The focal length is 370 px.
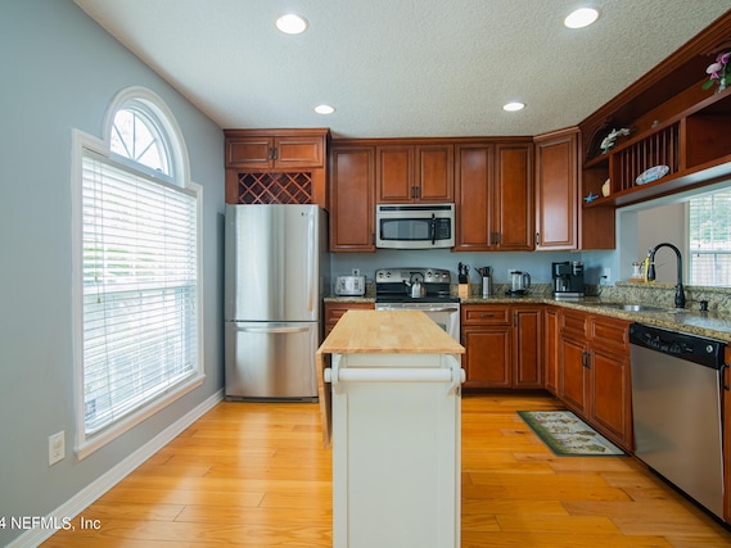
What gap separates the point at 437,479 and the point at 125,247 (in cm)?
207

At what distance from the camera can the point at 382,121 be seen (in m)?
3.21

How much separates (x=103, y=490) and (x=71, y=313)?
963 millimetres

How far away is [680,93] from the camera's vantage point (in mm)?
2521

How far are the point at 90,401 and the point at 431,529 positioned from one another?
1.78 m

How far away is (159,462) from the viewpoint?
7.48 ft

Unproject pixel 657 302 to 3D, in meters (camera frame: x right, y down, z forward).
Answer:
(2.19, 0.21, 2.75)

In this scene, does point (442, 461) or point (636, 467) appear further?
point (636, 467)

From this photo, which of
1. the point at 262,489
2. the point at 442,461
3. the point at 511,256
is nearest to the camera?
the point at 442,461

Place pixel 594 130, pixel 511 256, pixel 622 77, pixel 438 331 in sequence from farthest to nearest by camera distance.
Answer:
1. pixel 511 256
2. pixel 594 130
3. pixel 622 77
4. pixel 438 331

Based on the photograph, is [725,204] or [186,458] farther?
[725,204]

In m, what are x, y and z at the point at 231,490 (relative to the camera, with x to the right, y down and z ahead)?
(-0.71, 1.15, 1.97)

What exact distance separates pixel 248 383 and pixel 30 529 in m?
1.74

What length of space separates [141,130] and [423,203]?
239 centimetres

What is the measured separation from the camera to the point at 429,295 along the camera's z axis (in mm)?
3935

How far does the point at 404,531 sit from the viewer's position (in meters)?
1.36

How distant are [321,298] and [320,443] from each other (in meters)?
1.28

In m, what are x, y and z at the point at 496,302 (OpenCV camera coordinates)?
(1.20, 0.26, 3.37)

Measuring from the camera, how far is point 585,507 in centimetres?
180

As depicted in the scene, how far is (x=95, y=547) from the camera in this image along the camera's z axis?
158 centimetres

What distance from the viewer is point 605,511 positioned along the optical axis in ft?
5.83

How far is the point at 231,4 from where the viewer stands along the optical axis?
5.85 feet

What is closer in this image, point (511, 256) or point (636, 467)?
point (636, 467)
